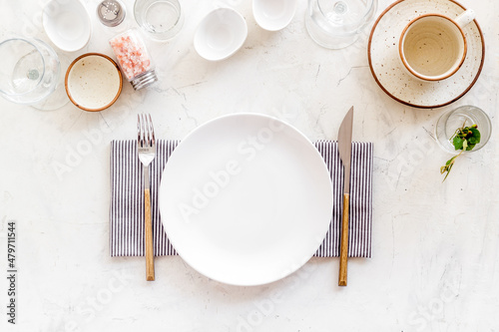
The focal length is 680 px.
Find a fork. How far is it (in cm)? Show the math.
Location: (147, 160)
Edge pixels: (143, 114), (151, 279)
Size in the image = sqrt((151 - 143)^2 + (279 - 114)^2) = 165 px
Real size ≈ 21.5 cm
Distance from the camera = focal length * real size / size in the image = 680 * 21.5 / 165 = 88.6 cm
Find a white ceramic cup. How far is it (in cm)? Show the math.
Location: (434, 45)
Edge pixels: (407, 70), (473, 11)
Size in the image = sqrt((473 - 407)^2 + (70 - 11)^2) = 89 px
Real size ≈ 11.3 cm
Distance from the camera = focal length * real size / size in the image = 680 * 11.3 / 89 = 86.3 cm
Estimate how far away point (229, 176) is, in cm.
87.9
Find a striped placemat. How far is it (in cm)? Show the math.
Location: (135, 199)
Edge pixels: (111, 199), (370, 199)
Size in the image = 370 - 111 = 259 px
Real size ≈ 34.0 cm
Distance from the camera = focal length * real size / size in the image = 680 * 34.0 / 259 = 89.3 cm
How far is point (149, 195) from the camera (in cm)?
87.9
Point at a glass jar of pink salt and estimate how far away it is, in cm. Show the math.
Location: (134, 59)
Edge pixels: (122, 33), (146, 86)
Size in the image = sqrt((146 - 122)^2 + (86 - 33)^2) = 58 px
Real size ≈ 7.4 cm
Distance from the camera = focal length * real size / size in the image = 680 * 7.4 / 58 = 86.8 cm
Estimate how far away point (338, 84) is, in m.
0.907
